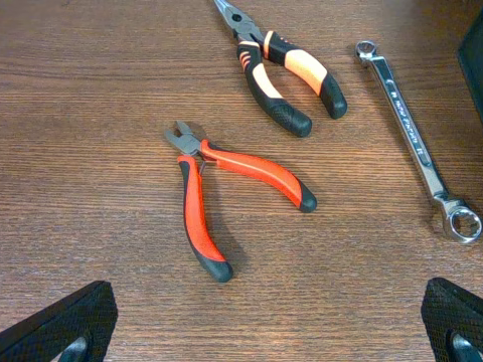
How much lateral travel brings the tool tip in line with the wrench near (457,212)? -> Should be 4.2in right.
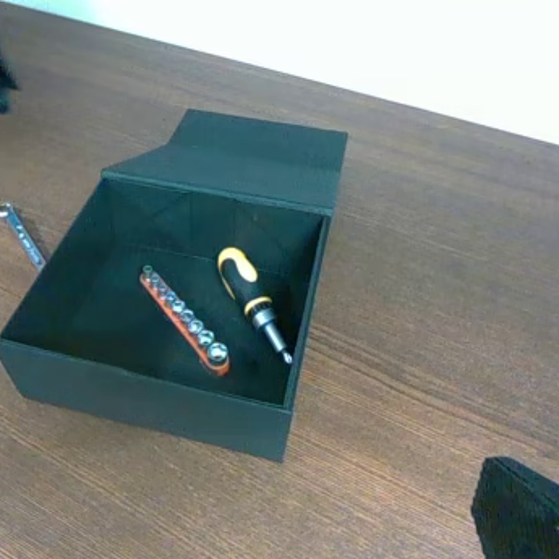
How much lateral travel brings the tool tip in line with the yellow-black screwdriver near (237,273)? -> Should be 0.5in right.
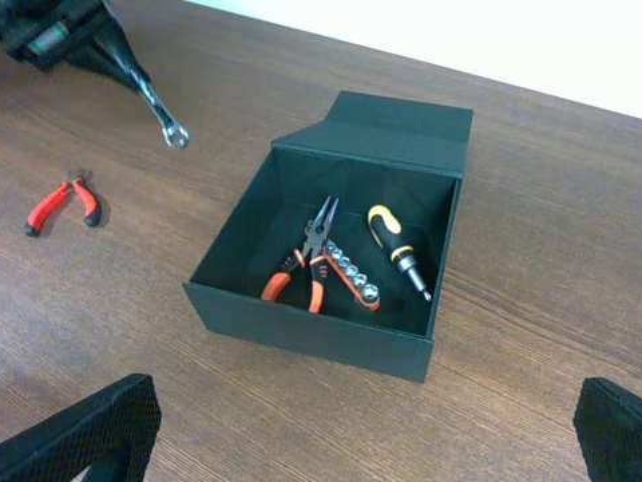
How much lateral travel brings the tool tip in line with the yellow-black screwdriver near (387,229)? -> Should be 0.7in right.
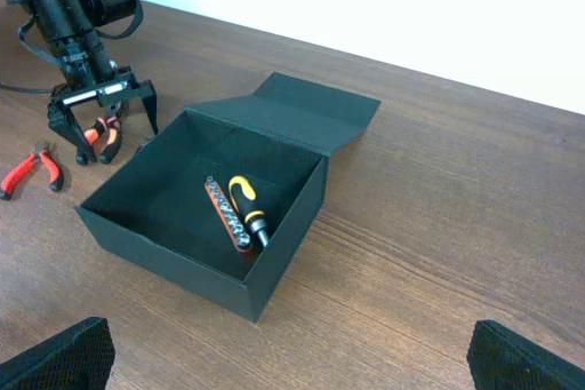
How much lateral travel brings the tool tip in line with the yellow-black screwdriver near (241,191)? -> Should be 2.4in left.
